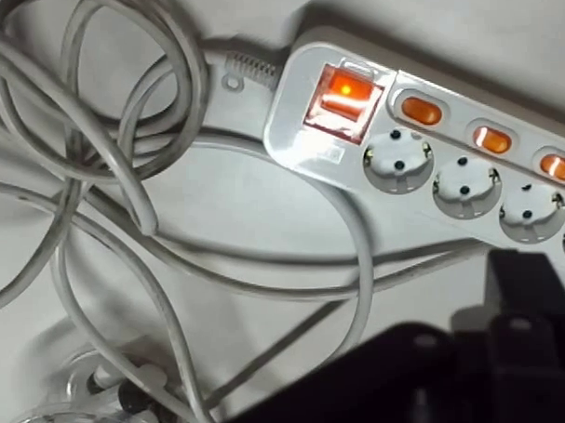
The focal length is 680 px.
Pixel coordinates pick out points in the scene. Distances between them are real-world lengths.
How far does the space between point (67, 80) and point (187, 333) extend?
186 millimetres

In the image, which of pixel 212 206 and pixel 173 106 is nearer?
pixel 173 106

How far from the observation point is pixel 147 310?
48.7cm

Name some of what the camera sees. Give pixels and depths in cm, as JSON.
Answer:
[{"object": "large main switch", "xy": [345, 100], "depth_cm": 36.0}]

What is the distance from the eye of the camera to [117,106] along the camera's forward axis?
16.44 inches

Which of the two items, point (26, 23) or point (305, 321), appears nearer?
point (26, 23)

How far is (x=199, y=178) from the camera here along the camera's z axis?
43.3 cm

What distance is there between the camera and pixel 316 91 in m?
0.359

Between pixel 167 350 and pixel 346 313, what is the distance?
13.1 centimetres

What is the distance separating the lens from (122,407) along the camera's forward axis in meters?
0.471

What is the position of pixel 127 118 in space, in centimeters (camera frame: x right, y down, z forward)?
(-8.5, -5.2, 40.7)

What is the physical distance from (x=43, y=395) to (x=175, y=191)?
0.205 meters

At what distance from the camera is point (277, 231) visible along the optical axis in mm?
444

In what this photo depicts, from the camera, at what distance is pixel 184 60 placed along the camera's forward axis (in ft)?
1.250

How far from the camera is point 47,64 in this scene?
0.411 m

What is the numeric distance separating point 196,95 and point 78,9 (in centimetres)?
7.4

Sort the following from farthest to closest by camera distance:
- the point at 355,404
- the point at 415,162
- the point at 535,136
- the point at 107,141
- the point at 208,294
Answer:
the point at 208,294 → the point at 415,162 → the point at 535,136 → the point at 107,141 → the point at 355,404

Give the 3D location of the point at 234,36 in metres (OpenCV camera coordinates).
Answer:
(-0.026, -0.097, 0.389)
